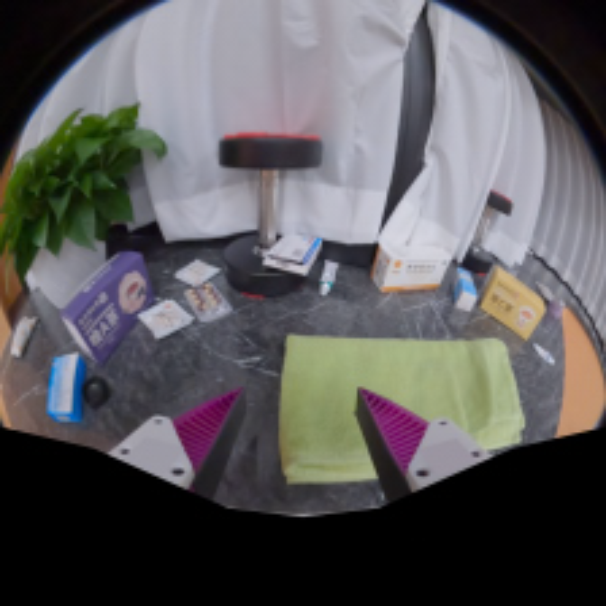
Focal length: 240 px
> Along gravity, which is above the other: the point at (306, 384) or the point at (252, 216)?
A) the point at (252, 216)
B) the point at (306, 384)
A)
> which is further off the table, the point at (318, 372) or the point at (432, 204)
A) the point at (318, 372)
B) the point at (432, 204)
B)
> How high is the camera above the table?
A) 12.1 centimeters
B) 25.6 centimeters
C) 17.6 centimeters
B)
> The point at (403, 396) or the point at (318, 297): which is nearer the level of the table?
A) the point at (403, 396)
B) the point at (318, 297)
B)
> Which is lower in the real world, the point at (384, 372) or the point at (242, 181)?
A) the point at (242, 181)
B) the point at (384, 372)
B)
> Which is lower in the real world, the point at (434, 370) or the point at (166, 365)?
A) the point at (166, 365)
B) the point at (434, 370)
A)
